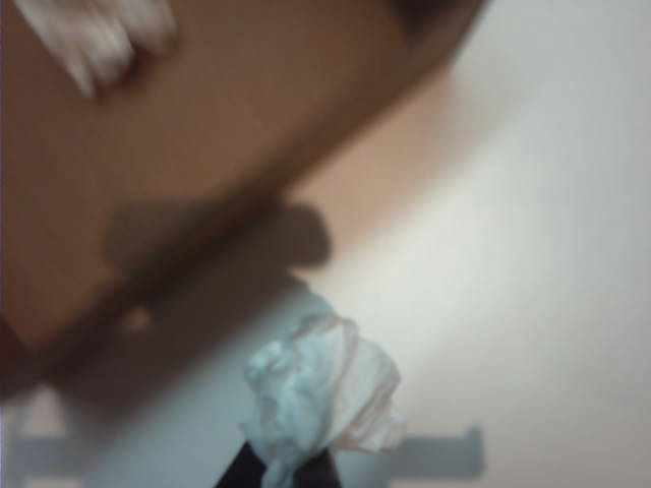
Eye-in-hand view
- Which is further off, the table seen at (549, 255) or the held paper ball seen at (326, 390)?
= table
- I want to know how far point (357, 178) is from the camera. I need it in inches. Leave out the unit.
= 6.9
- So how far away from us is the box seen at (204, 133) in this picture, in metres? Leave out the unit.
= 0.174
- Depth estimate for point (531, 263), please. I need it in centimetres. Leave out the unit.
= 17.7
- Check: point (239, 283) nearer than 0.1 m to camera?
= No
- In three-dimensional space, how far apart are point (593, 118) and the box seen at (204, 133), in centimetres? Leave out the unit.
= 14.5
